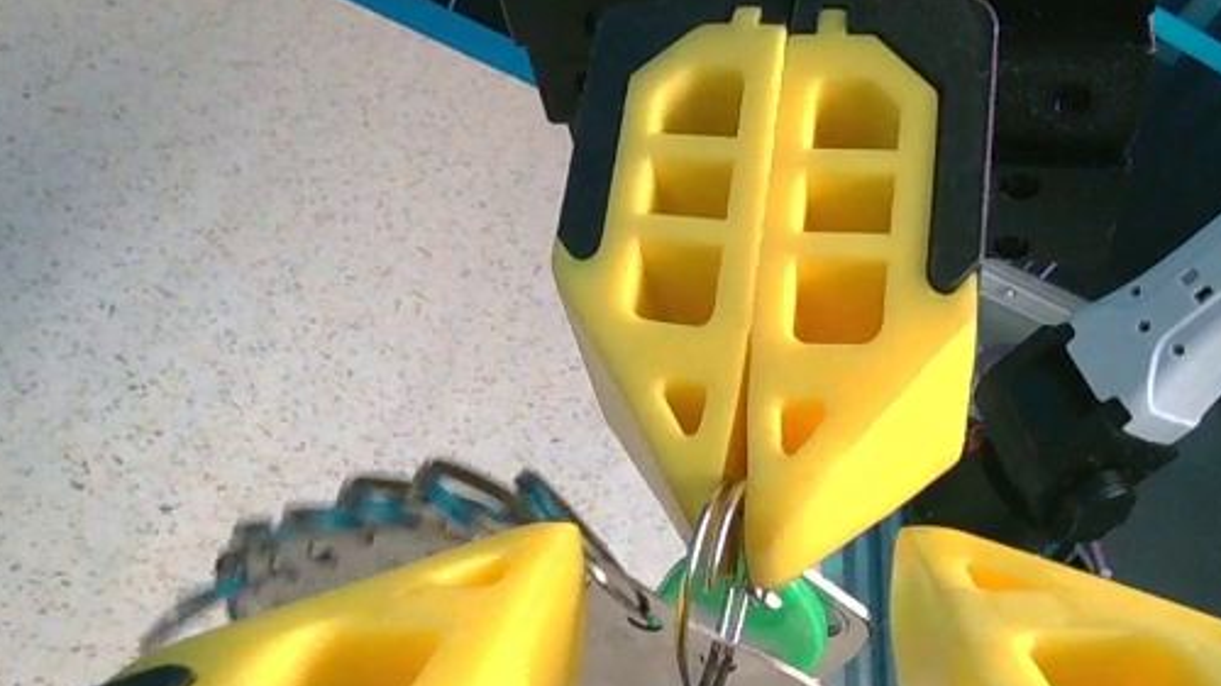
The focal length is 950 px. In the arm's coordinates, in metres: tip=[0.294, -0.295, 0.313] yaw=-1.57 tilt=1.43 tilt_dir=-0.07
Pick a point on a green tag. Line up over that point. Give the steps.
Green tag: pixel (792, 623)
Going straight down, the gripper lands at: (721, 594)
Offset right in the image ≈ 0.017 m
Offset up in the image ≈ 0.010 m (as if seen from straight overhead; perspective puts the point's pixel below the landing spot)
Image right, in the arm's axes = (cos(yaw), sin(yaw)) = (cos(-1.57), sin(-1.57)) = (0.001, -1.000)
Image up, in the arm's axes = (-sin(yaw), cos(yaw)) = (1.000, 0.001)
Move = offset right · image right + offset up · image up = 0.017 · (0.001, -1.000) + 0.010 · (1.000, 0.001) = (0.010, -0.017) m
Goal = tip + move = (0.294, -0.295) + (0.010, -0.017) = (0.304, -0.312) m
Length of the move = √(0.010² + (-0.017)²) = 0.01972 m
Lined up before moving (within 0.02 m)? 0.01972 < 0.02, so yes
